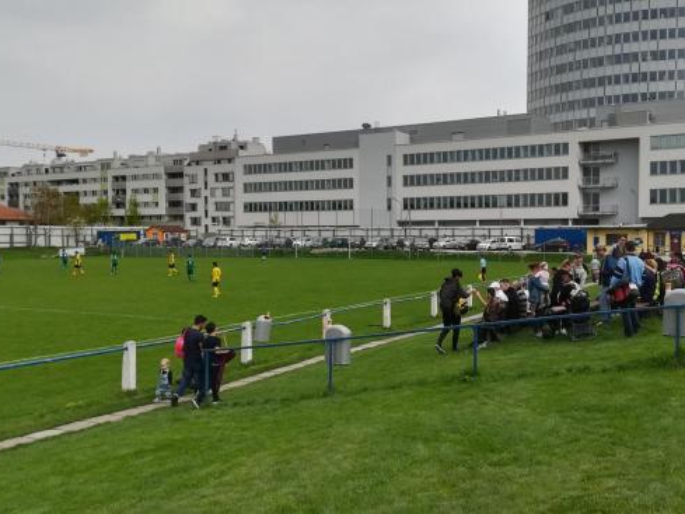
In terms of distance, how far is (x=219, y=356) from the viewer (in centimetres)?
1320

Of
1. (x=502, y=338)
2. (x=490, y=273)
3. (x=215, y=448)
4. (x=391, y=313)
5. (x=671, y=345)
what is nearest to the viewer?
(x=215, y=448)

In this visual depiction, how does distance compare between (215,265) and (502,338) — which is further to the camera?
(215,265)

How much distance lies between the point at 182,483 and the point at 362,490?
84.1 inches

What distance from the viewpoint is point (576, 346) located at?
44.9 feet

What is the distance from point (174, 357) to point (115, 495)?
36.0 ft

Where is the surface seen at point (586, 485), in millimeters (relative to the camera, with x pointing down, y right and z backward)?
(2086, 2227, -6872)

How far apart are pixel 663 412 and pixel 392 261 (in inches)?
2183

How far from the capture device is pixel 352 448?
870cm

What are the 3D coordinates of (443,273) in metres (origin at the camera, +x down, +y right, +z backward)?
(1.07, 6.42, -48.13)

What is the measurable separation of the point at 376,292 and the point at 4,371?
66.0 ft

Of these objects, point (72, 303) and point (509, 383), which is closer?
point (509, 383)

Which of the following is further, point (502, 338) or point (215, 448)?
point (502, 338)

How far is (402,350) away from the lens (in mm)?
17126

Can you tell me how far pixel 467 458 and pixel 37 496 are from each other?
15.6ft

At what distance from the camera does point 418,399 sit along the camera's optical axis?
10873 millimetres

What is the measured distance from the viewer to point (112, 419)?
507 inches

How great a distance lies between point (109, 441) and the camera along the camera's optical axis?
10.6 m

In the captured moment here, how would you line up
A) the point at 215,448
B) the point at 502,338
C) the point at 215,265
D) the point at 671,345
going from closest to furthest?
1. the point at 215,448
2. the point at 671,345
3. the point at 502,338
4. the point at 215,265

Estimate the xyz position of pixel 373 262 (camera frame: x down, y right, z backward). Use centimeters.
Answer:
(46, 253, -6217)

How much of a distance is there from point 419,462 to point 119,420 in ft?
21.3

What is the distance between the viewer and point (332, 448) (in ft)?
28.9

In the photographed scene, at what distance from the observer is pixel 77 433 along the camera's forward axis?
1188 centimetres
